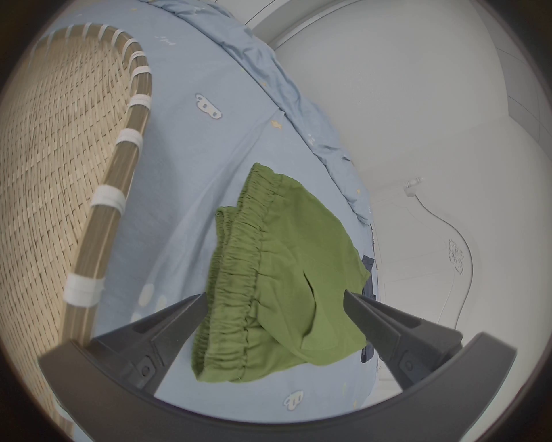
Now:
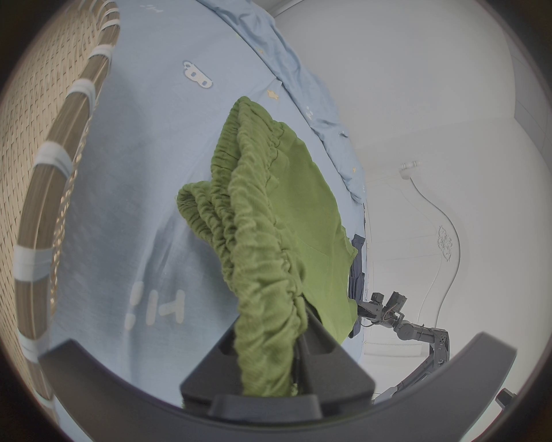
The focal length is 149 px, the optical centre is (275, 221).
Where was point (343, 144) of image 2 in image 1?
[346, 167]
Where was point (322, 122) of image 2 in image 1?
[324, 147]
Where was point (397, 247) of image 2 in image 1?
[408, 265]
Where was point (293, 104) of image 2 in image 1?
[295, 132]
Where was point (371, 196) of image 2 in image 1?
[377, 216]
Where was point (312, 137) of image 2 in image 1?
[315, 162]
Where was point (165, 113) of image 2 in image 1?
[181, 140]
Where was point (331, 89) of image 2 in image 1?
[331, 116]
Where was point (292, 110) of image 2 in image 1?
[295, 138]
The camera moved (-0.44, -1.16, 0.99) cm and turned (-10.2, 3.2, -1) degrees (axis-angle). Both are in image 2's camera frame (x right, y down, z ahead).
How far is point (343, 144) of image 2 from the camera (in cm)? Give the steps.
Match in image 1: (346, 167)
Lens distortion: too large to triangulate
Depth ~ 56.3 cm
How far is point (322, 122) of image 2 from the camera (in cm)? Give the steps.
Match in image 1: (324, 147)
Lens distortion: too large to triangulate
Depth ~ 43.8 cm
